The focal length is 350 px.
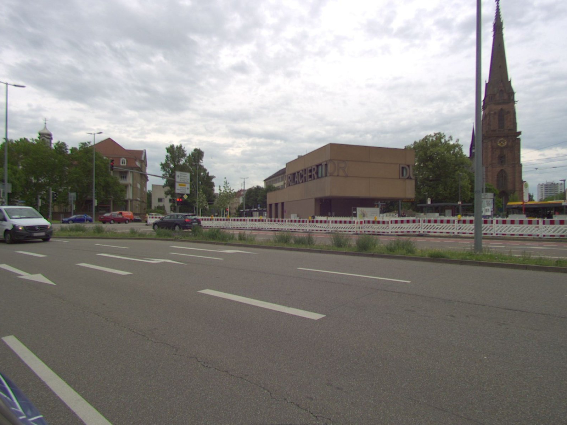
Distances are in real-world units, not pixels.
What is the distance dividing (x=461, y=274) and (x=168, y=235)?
1571 centimetres

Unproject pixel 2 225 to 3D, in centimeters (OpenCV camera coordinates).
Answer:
(-1409, 62, 1792)

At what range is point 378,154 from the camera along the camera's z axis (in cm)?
3310

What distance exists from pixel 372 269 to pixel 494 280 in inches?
108

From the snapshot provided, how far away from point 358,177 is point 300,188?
25.7 ft

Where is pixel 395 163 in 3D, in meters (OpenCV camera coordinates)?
(10.73, -4.58, 33.70)

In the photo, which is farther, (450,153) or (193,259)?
(450,153)

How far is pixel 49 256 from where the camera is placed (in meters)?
12.8

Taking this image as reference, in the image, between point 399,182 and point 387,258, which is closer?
point 387,258

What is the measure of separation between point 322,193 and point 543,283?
26573 mm

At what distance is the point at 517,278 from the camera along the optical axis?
726 centimetres

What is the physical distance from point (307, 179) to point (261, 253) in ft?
81.4

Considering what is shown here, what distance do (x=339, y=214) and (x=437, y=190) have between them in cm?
5299

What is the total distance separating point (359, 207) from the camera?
36392mm

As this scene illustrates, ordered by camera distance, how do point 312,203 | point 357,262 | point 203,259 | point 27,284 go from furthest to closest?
point 312,203 → point 203,259 → point 357,262 → point 27,284

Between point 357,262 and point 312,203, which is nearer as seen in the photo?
point 357,262

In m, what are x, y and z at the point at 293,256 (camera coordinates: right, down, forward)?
(0.34, 1.41, 11.66)

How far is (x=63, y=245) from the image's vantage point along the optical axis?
17.3 meters

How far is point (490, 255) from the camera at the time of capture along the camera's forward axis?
32.8ft

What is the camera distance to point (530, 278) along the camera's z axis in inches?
284

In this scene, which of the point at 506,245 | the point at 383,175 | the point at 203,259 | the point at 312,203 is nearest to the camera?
the point at 203,259

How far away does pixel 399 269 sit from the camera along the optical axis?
8.65 metres

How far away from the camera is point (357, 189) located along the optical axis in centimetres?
3235
